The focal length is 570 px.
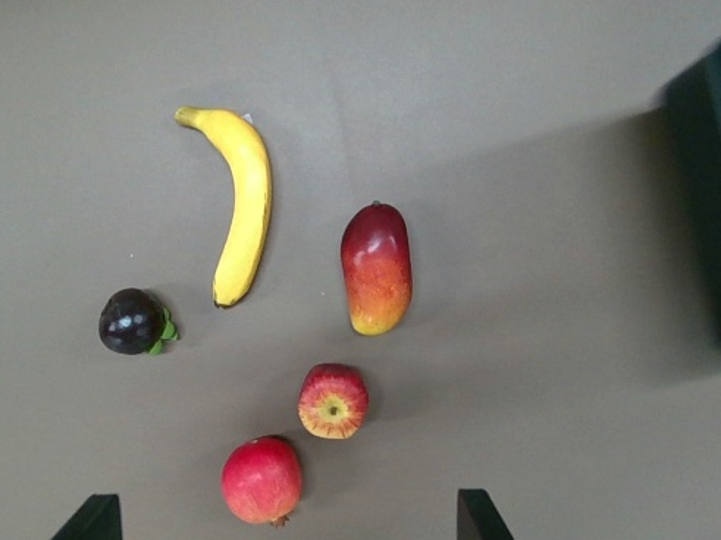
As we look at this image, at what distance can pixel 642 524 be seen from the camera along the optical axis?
0.601 metres

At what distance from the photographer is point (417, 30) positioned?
0.541m

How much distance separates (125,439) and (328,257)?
0.940 feet

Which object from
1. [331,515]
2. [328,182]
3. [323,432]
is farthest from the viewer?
[331,515]

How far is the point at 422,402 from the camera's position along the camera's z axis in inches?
22.85

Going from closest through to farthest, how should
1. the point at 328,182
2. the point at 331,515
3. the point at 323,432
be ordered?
the point at 323,432 → the point at 328,182 → the point at 331,515

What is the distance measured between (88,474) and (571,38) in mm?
651

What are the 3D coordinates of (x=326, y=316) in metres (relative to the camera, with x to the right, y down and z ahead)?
(-0.034, 0.046, 0.568)

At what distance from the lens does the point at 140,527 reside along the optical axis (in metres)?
0.588

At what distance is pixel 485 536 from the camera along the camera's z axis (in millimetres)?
123

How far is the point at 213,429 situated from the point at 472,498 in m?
0.484

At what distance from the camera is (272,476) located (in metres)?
0.522

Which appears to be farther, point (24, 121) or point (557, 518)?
point (557, 518)

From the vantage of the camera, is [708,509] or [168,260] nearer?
[168,260]

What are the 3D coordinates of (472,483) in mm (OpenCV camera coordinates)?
(116, 223, 592)

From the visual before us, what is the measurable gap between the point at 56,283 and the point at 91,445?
0.570 ft

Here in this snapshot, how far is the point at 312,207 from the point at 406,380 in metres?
0.198

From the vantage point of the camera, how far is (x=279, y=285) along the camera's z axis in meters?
0.563

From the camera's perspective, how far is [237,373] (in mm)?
572

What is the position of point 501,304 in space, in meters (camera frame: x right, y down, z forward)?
(0.139, 0.035, 0.571)

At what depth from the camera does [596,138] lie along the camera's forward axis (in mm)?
556

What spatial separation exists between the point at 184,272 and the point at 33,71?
24.0cm
